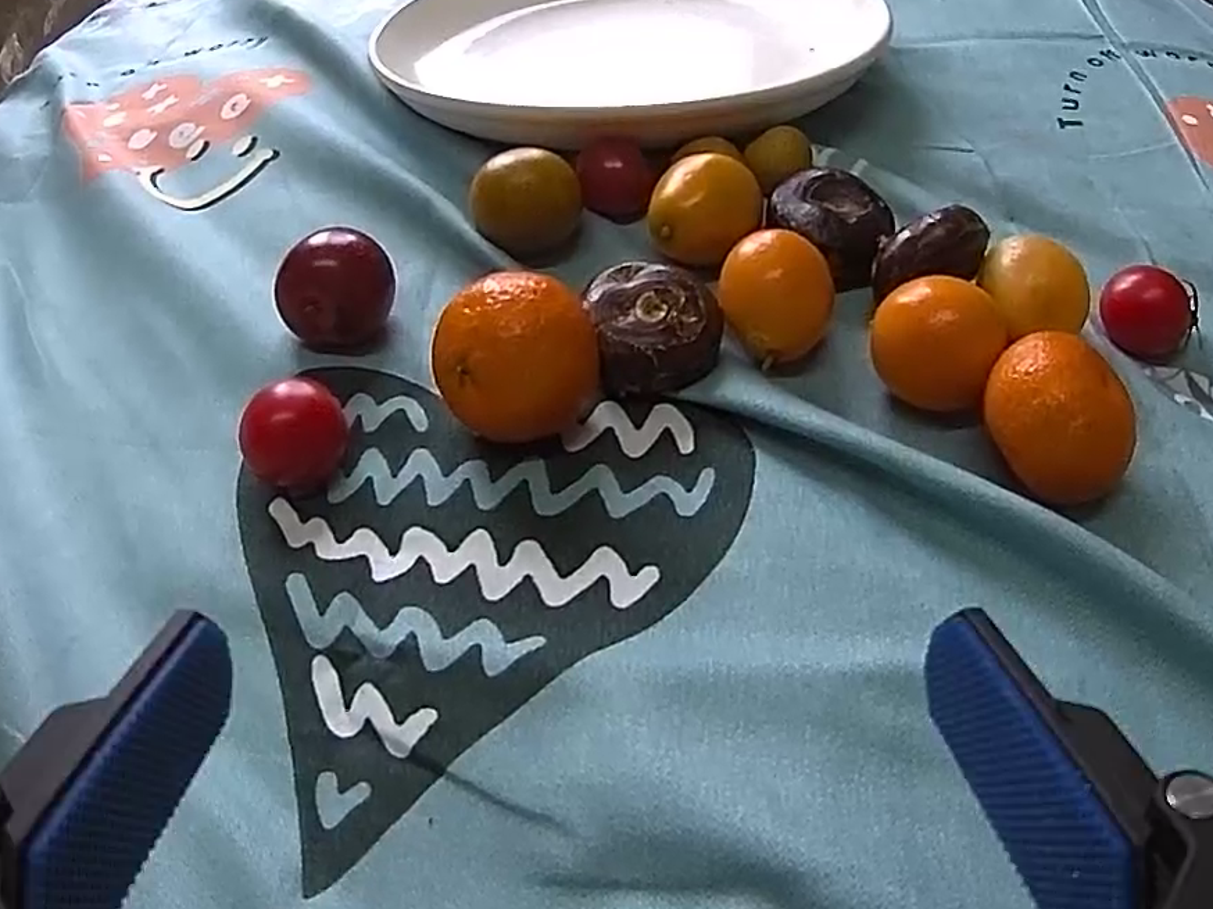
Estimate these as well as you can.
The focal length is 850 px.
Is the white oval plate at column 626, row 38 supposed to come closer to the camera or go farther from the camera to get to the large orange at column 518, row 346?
closer

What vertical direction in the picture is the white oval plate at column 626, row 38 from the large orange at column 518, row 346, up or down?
up

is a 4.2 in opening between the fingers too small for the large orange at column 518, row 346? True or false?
False.

